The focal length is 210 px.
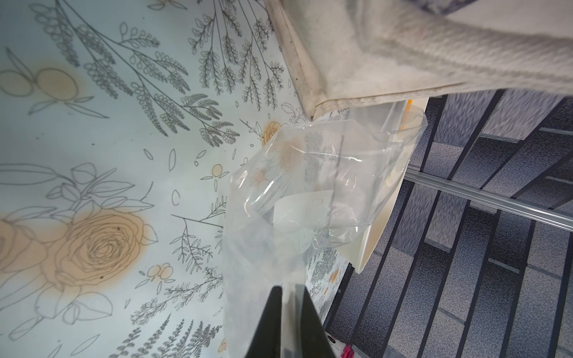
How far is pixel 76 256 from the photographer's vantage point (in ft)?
0.34

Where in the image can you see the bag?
(323,173)

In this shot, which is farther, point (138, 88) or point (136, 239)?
point (136, 239)

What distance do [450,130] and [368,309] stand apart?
0.61m

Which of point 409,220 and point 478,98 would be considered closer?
point 478,98

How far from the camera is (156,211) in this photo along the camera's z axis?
0.13 m

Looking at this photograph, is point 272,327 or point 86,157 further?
point 86,157

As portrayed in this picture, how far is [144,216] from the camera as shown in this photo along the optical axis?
12.6 cm

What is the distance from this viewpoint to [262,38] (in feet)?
0.51

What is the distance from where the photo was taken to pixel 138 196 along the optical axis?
0.12 meters

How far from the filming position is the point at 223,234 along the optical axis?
18.7cm

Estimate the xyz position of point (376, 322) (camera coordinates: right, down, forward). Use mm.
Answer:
(311, 464, 717)

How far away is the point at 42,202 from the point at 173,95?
0.242 ft

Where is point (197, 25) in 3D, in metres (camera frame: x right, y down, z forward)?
(-0.050, -0.081, 0.117)

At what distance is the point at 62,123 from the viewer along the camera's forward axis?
8.7 cm

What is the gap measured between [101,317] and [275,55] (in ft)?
0.67

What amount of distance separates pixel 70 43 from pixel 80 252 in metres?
0.09

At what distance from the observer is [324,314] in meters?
0.68
